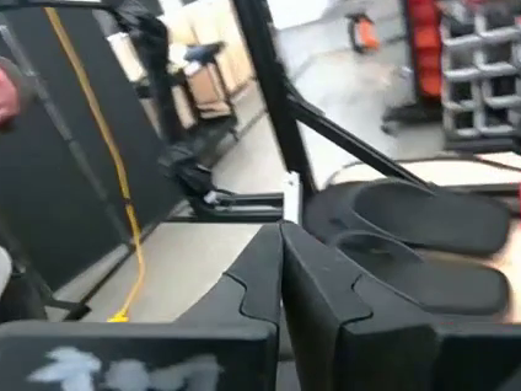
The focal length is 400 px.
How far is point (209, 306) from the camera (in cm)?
6.1
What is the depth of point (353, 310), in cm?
6.0
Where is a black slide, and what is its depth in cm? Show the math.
Position in the image: (440, 219)
Endpoints: (308, 204), (508, 225)
Span in pixels = √((508 − 308)² + (225 − 204)²) = 201 px
Real span ≈ 27.3 cm
Distance from the camera = focal length × real span / span in pixels = 400 × 27.3 / 201 = 54.3 cm
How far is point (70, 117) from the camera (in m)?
2.226
